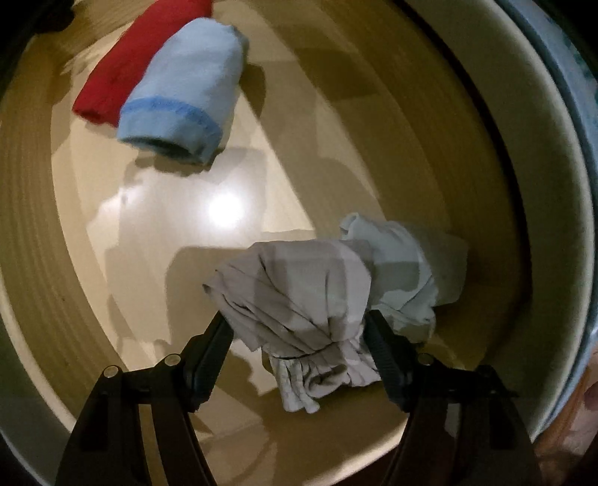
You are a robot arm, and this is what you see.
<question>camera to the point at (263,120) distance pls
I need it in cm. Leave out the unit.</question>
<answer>13.9</answer>
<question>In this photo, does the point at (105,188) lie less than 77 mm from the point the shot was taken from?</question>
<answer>No</answer>
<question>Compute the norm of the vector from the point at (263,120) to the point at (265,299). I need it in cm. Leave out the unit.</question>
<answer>11.7</answer>
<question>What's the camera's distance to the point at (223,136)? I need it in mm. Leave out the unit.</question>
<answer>132</answer>
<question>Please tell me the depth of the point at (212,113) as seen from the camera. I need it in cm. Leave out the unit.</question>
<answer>10.1</answer>
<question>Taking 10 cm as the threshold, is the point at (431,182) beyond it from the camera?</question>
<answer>Yes</answer>
